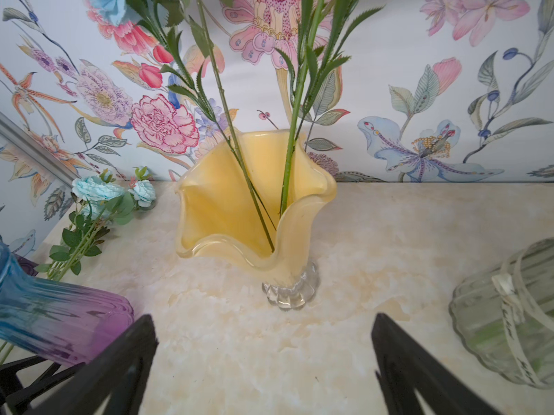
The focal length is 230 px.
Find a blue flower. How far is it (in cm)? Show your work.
Location: (91, 189)
Edge pixels: (72, 188), (123, 188)
Size in pixels = 123 - 72 = 51 px
Real size ~ 11.7 cm
Depth = focal length * real size / size in pixels = 230 * 11.7 / 51 = 52.8 cm
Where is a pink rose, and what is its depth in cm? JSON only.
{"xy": [165, 127], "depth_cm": 46.4}
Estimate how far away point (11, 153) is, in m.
0.61
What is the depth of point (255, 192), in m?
0.28
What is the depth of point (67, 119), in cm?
52.1
